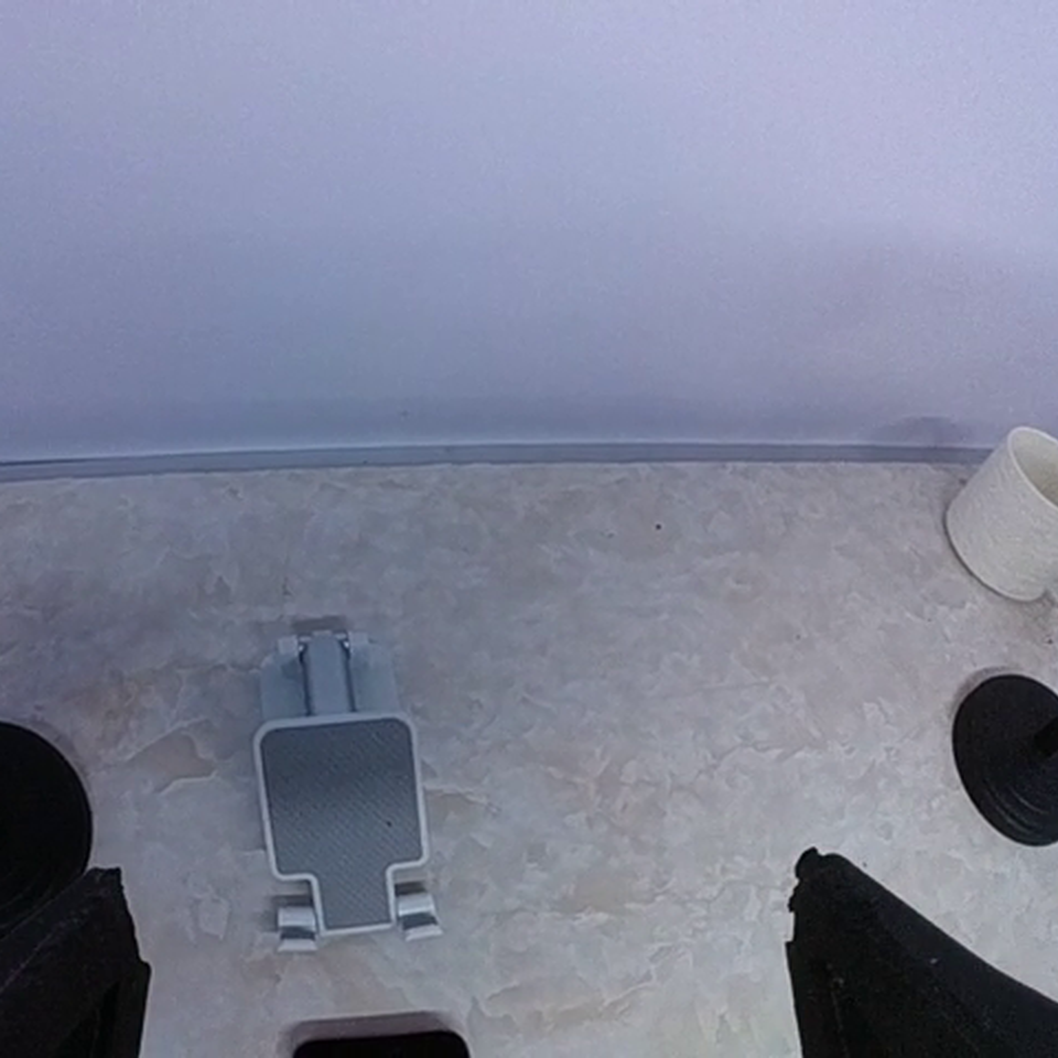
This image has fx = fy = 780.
Which side should I shove the small grey stand at x=336, y=748 from, left or right, so it slides out of the frame across the closer side edge? Return JSON.
Answer:
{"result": "right"}
Hooking the white mug at x=1028, y=512 and towing it rightward across the picture would take it which way, away from the centre or toward the centre? Return JSON.
Answer:
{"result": "away from the centre"}
